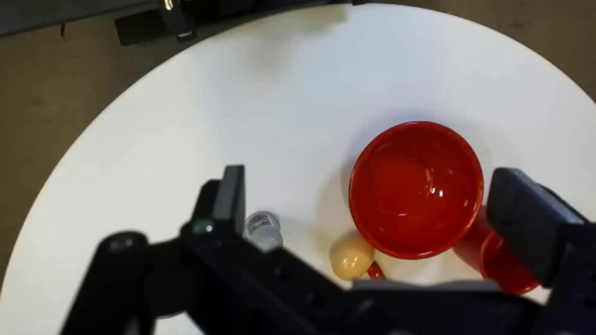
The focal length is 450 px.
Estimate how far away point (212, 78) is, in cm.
54.1
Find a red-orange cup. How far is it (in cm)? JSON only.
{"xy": [482, 249], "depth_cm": 52.8}
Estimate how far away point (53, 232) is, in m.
0.544
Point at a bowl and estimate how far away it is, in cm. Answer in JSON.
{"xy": [417, 176], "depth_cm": 57.7}
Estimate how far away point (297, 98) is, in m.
0.555
